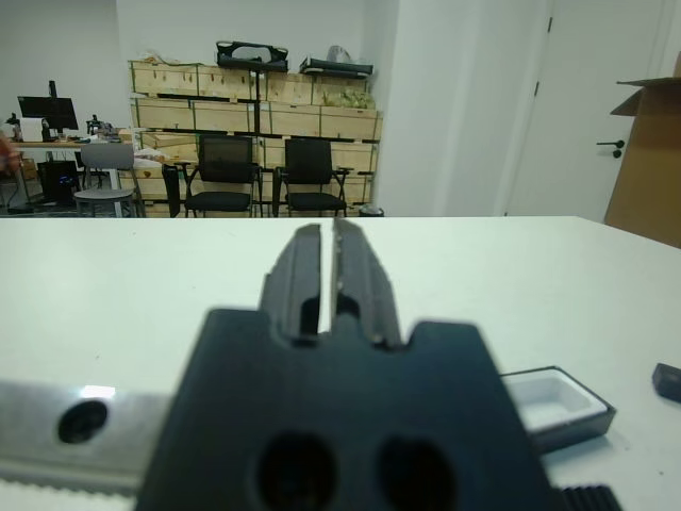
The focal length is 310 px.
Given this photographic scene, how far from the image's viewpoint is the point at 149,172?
2342 mm

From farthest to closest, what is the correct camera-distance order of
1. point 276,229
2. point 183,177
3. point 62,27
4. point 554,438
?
point 62,27 > point 183,177 > point 276,229 > point 554,438

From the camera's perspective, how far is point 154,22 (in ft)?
9.38

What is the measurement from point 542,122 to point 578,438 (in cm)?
317.5

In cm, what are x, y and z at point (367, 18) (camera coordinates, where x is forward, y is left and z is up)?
(298.3, -43.7, 227.7)

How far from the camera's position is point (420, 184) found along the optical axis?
296.4 centimetres

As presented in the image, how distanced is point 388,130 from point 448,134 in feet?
1.81

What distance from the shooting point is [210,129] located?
258.5 cm

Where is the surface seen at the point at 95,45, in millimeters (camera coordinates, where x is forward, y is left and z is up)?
(3084, 2270, 2125)

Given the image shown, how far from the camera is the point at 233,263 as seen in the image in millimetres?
444

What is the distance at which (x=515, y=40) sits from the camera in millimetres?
2601

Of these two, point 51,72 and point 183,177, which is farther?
point 51,72

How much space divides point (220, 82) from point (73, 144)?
130.2 cm

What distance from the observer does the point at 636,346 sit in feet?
1.01

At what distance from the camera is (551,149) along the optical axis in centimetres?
251.5

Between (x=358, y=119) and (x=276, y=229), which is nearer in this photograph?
(x=276, y=229)

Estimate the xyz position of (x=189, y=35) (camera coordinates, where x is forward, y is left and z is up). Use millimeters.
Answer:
(2932, 1239, 2083)

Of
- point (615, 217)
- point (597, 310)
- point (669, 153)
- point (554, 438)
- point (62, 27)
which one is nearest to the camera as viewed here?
point (554, 438)

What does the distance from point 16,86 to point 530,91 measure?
496.6 cm

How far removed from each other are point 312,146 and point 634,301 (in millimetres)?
2439

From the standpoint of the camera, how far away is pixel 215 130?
8.521 feet

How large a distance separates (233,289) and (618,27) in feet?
9.84

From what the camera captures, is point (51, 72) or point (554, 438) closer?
point (554, 438)
